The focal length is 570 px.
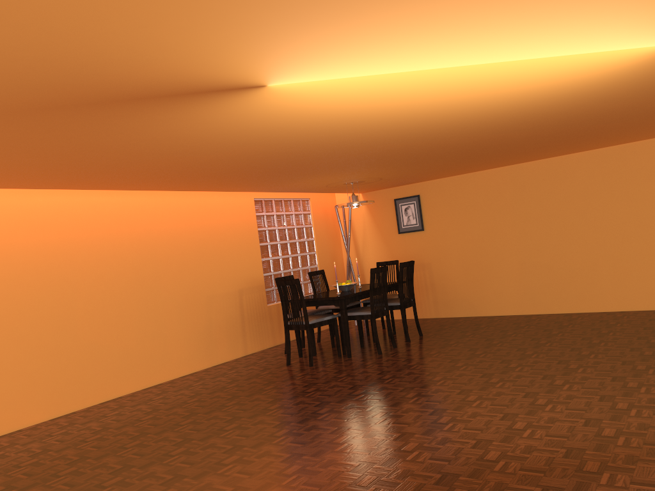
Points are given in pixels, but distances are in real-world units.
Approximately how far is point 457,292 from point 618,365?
3.13m

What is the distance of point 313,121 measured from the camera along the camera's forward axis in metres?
3.01

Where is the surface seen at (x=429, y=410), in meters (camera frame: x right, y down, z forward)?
(0.61, 0.98, 3.39)

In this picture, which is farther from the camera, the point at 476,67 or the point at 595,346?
the point at 595,346

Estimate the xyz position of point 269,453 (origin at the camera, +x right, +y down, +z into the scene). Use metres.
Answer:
(-0.30, 1.10, 2.99)

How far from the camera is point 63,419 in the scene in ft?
14.2

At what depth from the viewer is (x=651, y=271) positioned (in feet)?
18.8

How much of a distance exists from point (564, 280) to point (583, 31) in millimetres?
4571

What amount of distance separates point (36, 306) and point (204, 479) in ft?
7.85

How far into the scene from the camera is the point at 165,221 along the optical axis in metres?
5.45

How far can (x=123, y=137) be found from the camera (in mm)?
2831

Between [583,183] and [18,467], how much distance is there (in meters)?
5.63

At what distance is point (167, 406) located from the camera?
428 centimetres

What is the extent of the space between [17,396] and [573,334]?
4.56 meters

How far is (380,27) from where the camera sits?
1.81 metres

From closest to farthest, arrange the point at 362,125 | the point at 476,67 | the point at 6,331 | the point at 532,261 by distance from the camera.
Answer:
the point at 476,67
the point at 362,125
the point at 6,331
the point at 532,261

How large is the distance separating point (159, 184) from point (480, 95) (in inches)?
106

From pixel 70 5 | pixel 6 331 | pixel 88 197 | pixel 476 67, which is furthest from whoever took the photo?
pixel 88 197

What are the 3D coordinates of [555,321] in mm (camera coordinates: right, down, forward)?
(2341, 778, 5823)

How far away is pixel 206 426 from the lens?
11.9 ft

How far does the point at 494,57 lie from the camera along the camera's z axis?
2288 mm

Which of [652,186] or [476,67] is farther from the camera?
[652,186]

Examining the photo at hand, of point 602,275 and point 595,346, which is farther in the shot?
point 602,275
